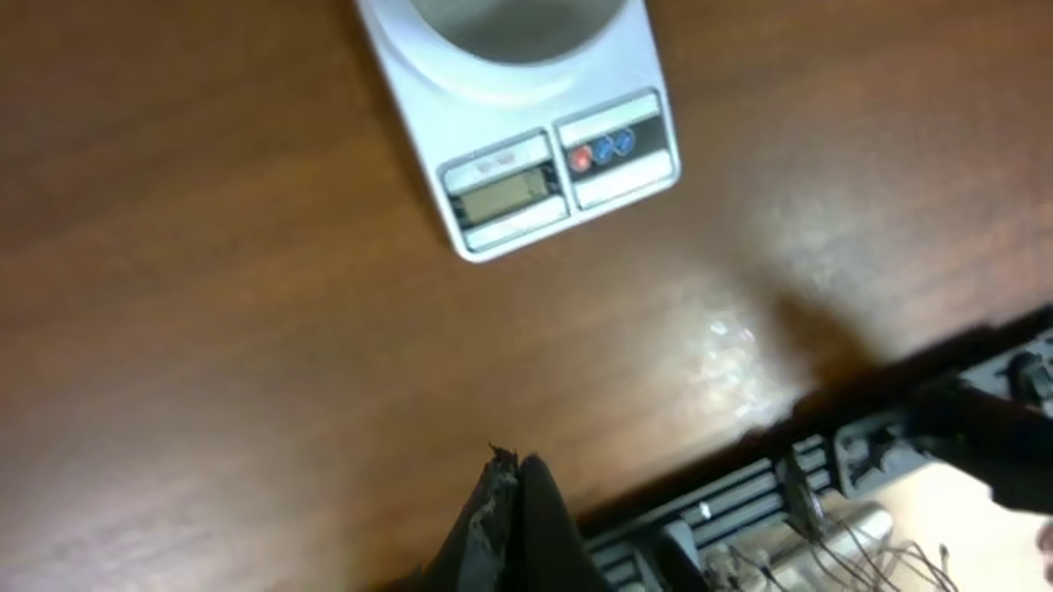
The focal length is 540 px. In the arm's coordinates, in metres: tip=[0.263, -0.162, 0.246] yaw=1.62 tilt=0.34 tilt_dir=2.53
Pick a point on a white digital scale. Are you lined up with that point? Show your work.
White digital scale: pixel (528, 83)
Where the gripper would land: (441, 273)
Offset right in the image ~ 0.048 m
Offset up in the image ~ 0.111 m
Image right, in the arm's axes = (cos(yaw), sin(yaw)) = (cos(1.62), sin(1.62)) = (-0.049, 0.999)
Image up, in the arm's axes = (-sin(yaw), cos(yaw)) = (-0.999, -0.049)
Move = offset right * image right + offset up * image up = 0.048 * (-0.049, 0.999) + 0.111 * (-0.999, -0.049) = (-0.113, 0.043) m
Target = tip + move = (0.263, -0.162) + (-0.113, 0.043) = (0.150, -0.119) m
Distance to move = sqrt((-0.113)**2 + 0.043**2) = 0.121 m
Lined up (within 0.02 m)? 0.121 >= 0.02, so no
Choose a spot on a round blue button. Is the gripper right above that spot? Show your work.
Round blue button: pixel (622, 138)
Where the gripper would land: (441, 273)
Offset right in the image ~ 0.110 m
Offset up in the image ~ 0.085 m
Image right, in the arm's axes = (cos(yaw), sin(yaw)) = (cos(1.62), sin(1.62)) = (-0.049, 0.999)
Image up, in the arm's axes = (-sin(yaw), cos(yaw)) = (-0.999, -0.049)
Move = offset right * image right + offset up * image up = 0.110 * (-0.049, 0.999) + 0.085 * (-0.999, -0.049) = (-0.090, 0.106) m
Target = tip + move = (0.263, -0.162) + (-0.090, 0.106) = (0.173, -0.056) m
Distance to move = sqrt((-0.090)**2 + 0.106**2) = 0.139 m
Lined up (within 0.02 m)? 0.139 >= 0.02, so no
